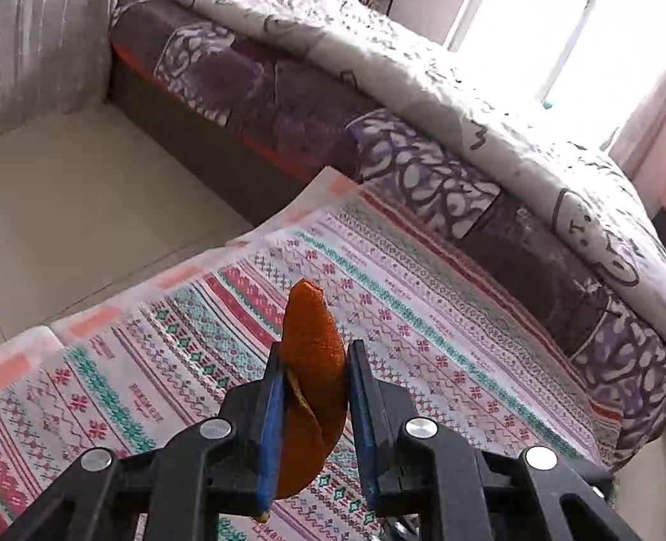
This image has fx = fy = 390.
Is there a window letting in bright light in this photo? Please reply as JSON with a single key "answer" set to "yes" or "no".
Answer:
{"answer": "yes"}
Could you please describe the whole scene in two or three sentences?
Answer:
A black gripper with two jaws holds an orange-brown, curved object above a surface covered with a patterned cloth in red, pink, green and white. Behind it is a bed with dark purple patterned bedding and a white printed cover. Bright light comes in through a window at the upper right, and a pale floor is visible on the left.
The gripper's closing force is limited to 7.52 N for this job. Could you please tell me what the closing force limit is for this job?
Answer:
7.52 N
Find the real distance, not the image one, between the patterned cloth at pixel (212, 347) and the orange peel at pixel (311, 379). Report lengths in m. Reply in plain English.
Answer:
My estimate is 0.277 metres.
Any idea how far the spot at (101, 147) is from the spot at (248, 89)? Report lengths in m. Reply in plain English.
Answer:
Around 0.512 metres.
